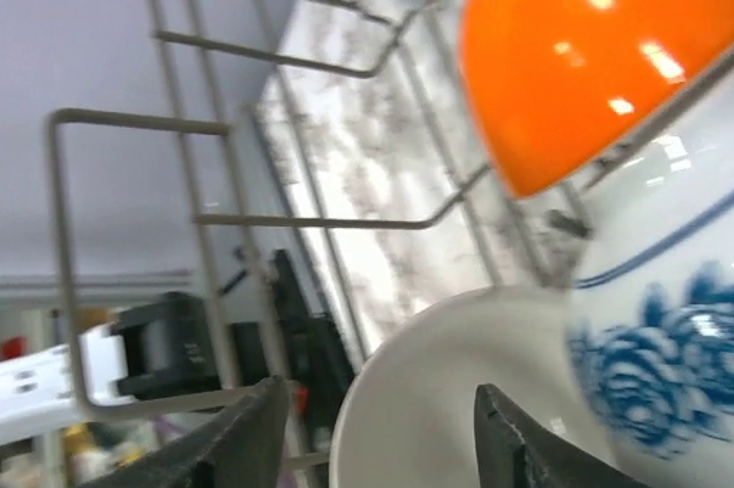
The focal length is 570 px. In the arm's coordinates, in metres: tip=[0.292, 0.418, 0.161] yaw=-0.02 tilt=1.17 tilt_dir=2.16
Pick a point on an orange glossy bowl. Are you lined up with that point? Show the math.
Orange glossy bowl: at (572, 56)
Going straight down, the gripper lands at: (666, 364)
Error right in the picture ~ 0.051 m (measured parallel to the ground, though from here the point appears left of the landing spot)
Error up in the picture ~ 0.075 m
Picture right, in the arm's axes = (cos(yaw), sin(yaw)) = (cos(-0.02), sin(-0.02)) = (1.000, -0.020)
Picture up, in the arm's axes = (-sin(yaw), cos(yaw)) = (0.020, 1.000)
Move = error right * picture right + error up * picture up = 0.051 * (1.000, -0.020) + 0.075 * (0.020, 1.000) = (0.052, 0.074) m
New position = tip + move = (0.292, 0.418) + (0.052, 0.074) = (0.344, 0.492) m
Distance to move = sqrt(0.052**2 + 0.074**2) = 0.090 m
Lined up (within 0.02 m)? 0.090 >= 0.02, so no
